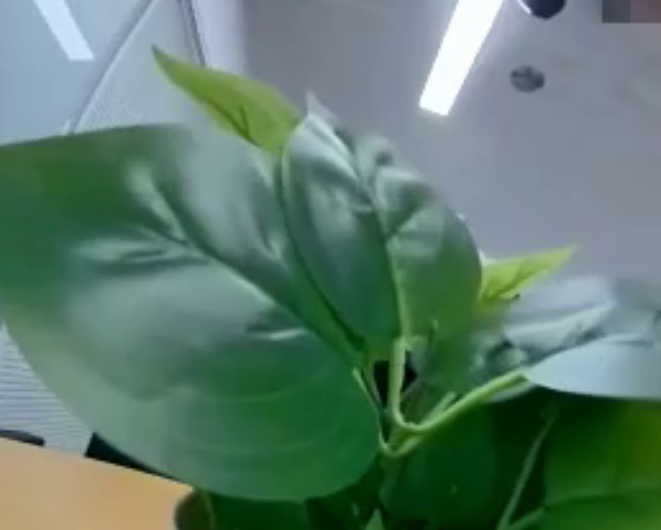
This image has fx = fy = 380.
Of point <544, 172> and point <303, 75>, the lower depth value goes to point <544, 172>.
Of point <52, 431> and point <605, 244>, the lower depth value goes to point <52, 431>.
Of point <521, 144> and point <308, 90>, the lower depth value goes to point <521, 144>.
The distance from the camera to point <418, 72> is 2.6 m.
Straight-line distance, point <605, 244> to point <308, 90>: 2.5 m.
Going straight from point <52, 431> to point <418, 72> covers 2.8 m.
